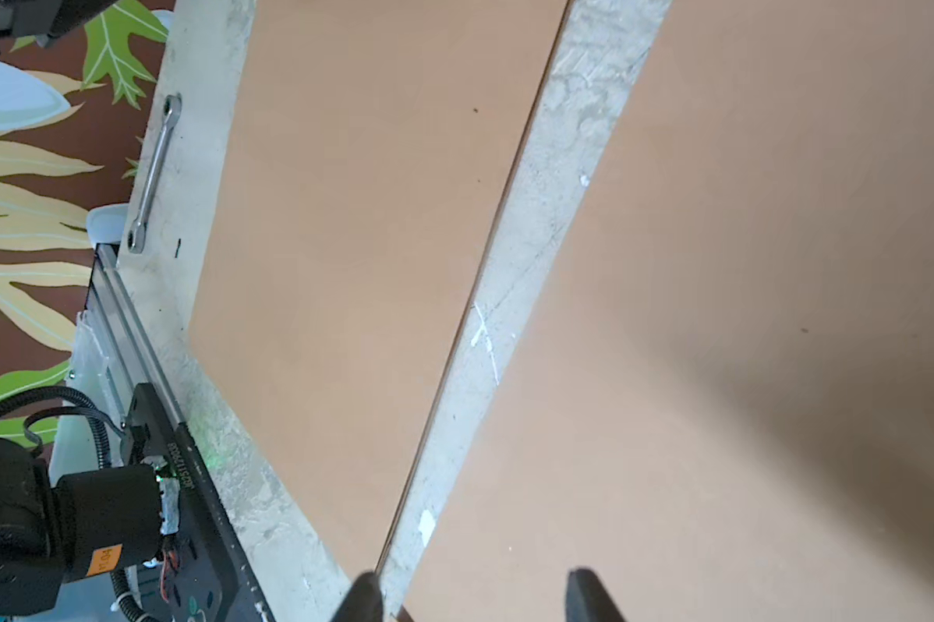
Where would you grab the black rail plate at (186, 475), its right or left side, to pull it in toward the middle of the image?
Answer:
right
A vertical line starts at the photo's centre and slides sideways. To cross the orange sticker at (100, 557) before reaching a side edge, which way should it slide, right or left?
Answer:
left
